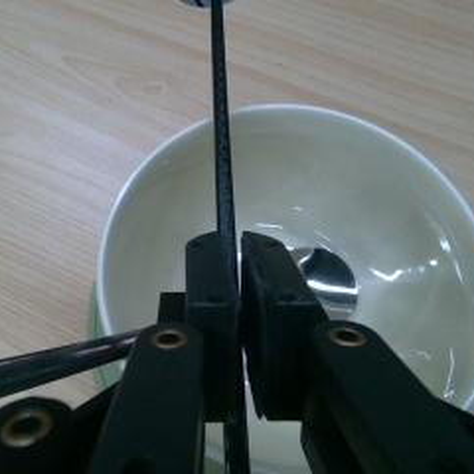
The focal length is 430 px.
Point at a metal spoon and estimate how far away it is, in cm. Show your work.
Pixel: (326, 273)
Edges: (311, 247), (350, 313)
Size in pixels = √((350 − 311)² + (313 − 247)²) = 77 px
Real size ≈ 3.1 cm
Distance from the camera = focal length × real size ÷ size in pixels = 430 × 3.1 ÷ 77 = 17.3 cm
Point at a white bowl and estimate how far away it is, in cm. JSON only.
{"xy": [338, 190], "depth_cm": 17.1}
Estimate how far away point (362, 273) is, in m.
0.182
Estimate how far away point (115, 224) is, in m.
0.139
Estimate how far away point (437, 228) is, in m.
0.146
